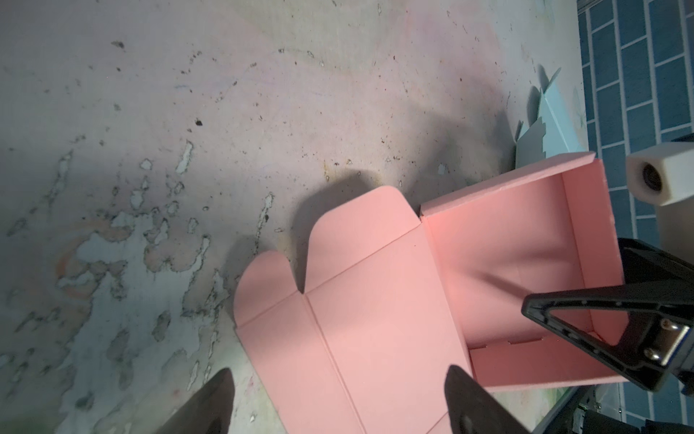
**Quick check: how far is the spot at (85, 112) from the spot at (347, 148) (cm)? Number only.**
13.7

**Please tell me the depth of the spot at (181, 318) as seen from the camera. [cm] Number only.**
12.0

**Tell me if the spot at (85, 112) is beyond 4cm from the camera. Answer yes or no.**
yes

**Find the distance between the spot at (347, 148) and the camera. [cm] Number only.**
17.8

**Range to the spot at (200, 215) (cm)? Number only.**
12.6

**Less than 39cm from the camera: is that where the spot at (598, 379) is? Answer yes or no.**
yes

